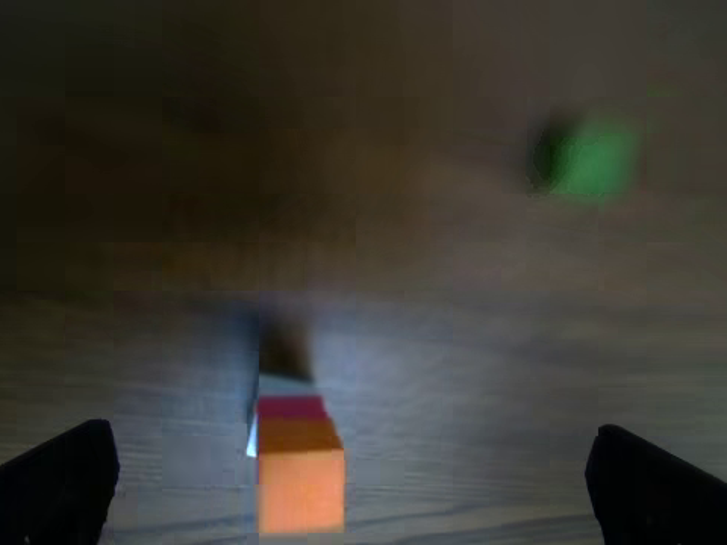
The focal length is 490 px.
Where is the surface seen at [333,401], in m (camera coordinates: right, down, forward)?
(-0.014, 0.059, 0.223)

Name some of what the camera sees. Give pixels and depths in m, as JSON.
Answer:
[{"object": "orange cube", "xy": [300, 473], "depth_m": 0.139}, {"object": "red cube", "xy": [293, 407], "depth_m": 0.178}, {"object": "green cube", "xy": [589, 159], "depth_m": 0.209}]

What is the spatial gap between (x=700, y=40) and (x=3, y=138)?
318 mm

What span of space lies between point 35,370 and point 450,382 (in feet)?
0.592

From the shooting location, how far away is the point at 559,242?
0.785ft

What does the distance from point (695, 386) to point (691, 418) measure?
0.017 metres

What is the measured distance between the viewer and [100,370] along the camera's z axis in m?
0.201

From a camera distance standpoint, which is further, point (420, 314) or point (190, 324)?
point (420, 314)

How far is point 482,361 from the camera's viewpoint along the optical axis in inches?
9.32

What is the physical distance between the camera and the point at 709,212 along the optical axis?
25.6 cm

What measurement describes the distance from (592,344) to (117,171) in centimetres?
23.4

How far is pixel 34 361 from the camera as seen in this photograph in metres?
0.195

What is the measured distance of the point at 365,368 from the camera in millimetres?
225

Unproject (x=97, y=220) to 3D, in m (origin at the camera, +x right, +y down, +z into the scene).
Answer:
(-0.108, -0.021, 0.195)

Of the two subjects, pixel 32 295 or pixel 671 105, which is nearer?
pixel 32 295

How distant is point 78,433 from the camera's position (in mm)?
87

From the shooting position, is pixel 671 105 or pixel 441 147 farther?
pixel 671 105

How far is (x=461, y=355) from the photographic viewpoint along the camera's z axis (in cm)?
23.4
